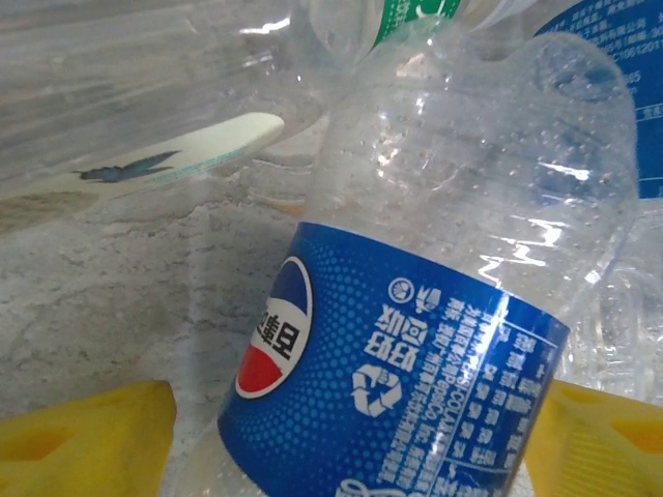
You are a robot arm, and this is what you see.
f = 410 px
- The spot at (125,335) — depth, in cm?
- Maybe 9.6 cm.
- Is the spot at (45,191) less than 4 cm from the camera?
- no
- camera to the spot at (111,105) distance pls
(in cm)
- Maybe 9.4 cm.
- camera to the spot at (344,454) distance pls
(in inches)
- The depth is 2.4 in.
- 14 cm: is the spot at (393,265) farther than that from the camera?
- no
